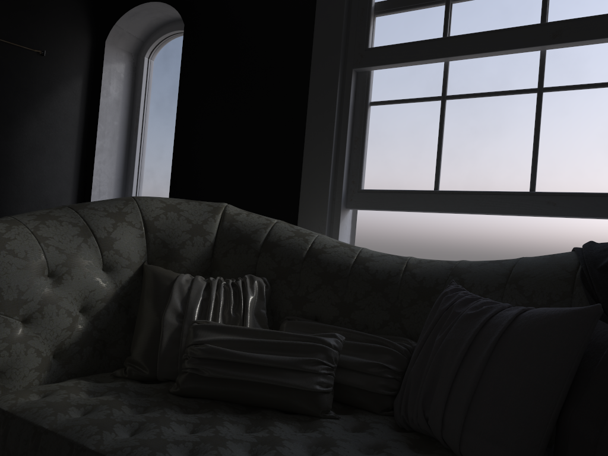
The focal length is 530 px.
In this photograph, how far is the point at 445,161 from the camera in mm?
2513

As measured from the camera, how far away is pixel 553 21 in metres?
2.24

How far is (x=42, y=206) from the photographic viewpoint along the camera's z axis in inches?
148

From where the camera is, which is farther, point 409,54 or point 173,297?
point 409,54

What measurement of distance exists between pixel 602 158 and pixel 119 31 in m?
3.45

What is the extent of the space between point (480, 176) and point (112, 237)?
63.9 inches

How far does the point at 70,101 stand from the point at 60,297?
2.52 m

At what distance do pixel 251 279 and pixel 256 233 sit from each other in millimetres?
256

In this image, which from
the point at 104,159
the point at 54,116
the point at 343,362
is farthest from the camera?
the point at 104,159

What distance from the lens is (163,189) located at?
405cm

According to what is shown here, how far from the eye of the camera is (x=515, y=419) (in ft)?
4.18

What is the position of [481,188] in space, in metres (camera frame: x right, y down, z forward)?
(0.82, -0.23, 2.41)

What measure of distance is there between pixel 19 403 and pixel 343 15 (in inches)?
89.5

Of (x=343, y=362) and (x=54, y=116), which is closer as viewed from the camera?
(x=343, y=362)

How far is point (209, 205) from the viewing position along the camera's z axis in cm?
237

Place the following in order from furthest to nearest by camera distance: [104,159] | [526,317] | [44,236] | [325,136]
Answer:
[104,159], [325,136], [44,236], [526,317]

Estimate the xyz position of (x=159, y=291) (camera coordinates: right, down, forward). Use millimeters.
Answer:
(-546, 199, 1987)

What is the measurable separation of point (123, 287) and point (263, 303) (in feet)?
1.82

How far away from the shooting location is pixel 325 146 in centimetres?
274

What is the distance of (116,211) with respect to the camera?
2.15 meters

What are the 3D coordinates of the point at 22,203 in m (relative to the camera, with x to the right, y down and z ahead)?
(-1.94, -0.24, 3.63)

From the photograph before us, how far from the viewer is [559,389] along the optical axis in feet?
4.21
